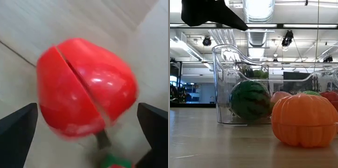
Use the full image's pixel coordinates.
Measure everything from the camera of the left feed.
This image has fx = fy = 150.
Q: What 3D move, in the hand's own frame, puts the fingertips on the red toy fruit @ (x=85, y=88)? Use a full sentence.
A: Along the gripper's own axes, the red toy fruit @ (x=85, y=88) is offset from the fingertips by 0.7 centimetres to the left, 2.7 centimetres up and 2.7 centimetres back.
